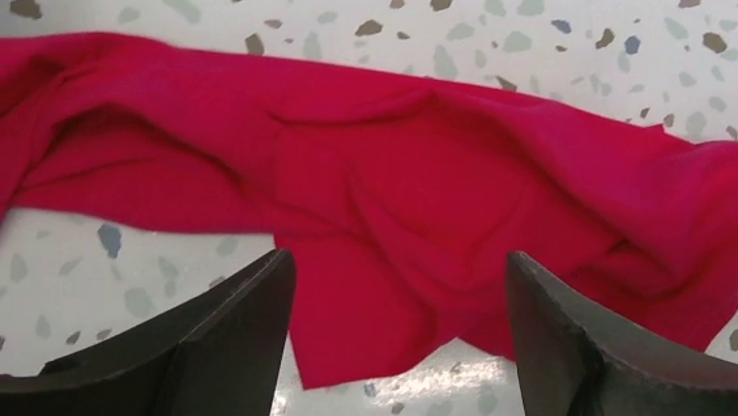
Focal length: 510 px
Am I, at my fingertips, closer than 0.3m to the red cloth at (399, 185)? Yep
